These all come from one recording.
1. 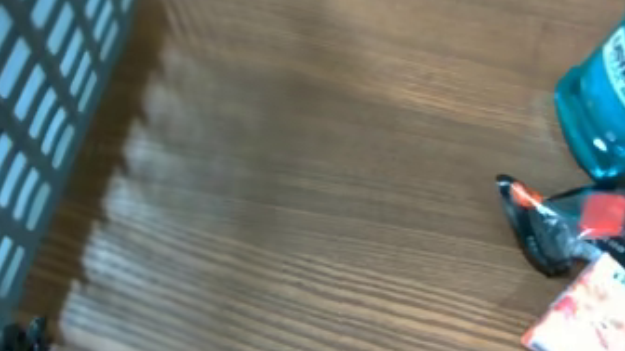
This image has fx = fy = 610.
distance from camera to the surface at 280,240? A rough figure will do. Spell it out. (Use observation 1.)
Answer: thirty-eight centimetres
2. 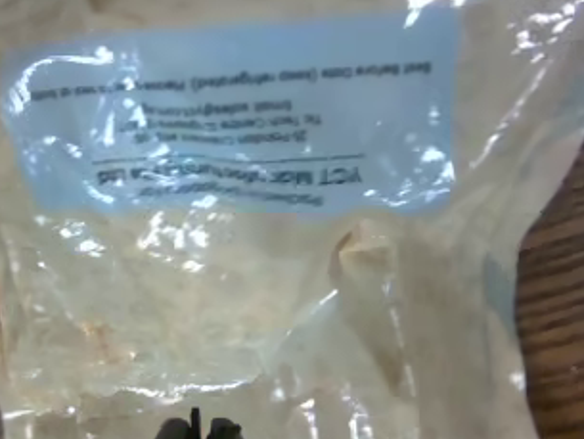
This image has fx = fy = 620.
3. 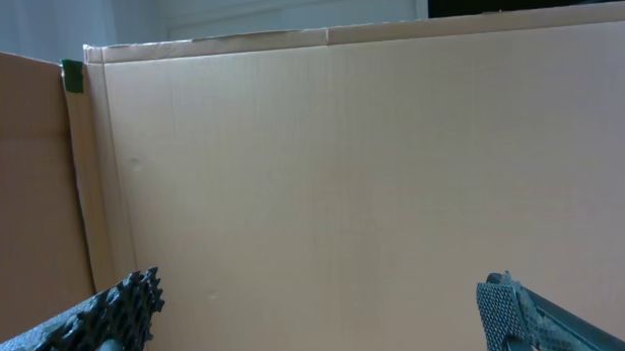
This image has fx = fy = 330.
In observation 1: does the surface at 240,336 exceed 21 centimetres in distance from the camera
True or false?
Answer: true
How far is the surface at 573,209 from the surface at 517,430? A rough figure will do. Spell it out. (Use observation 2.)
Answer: five centimetres
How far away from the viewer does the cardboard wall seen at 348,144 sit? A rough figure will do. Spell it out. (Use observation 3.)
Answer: sixty-six centimetres
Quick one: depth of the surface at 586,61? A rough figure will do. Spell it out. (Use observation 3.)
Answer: fifty-eight centimetres
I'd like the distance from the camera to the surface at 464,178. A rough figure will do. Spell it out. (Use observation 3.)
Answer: sixty-three centimetres
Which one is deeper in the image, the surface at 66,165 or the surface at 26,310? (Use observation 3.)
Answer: the surface at 66,165
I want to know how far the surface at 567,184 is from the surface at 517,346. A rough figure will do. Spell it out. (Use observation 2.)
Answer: four centimetres
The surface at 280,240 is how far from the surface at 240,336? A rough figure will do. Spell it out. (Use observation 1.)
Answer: six centimetres
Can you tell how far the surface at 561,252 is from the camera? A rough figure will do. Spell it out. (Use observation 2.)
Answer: fifteen centimetres
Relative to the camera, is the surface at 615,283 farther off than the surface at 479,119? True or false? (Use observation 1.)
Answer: false
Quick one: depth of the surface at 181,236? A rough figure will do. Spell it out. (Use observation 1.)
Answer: thirty-eight centimetres
